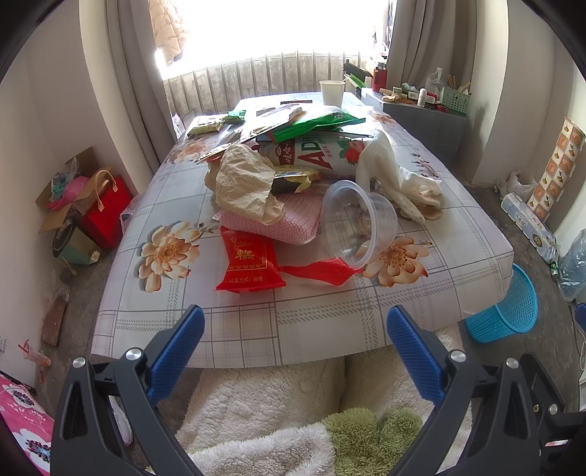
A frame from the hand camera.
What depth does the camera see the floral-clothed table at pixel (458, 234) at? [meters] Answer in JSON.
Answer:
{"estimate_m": 0.248}
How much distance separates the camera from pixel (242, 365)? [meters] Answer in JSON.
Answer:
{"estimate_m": 0.185}
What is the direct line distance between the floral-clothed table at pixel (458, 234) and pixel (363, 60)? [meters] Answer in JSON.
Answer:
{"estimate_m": 2.334}
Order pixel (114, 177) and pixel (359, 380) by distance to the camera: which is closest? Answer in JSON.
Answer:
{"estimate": "pixel (359, 380)"}
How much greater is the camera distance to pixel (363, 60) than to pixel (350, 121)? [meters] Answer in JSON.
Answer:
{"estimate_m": 1.330}
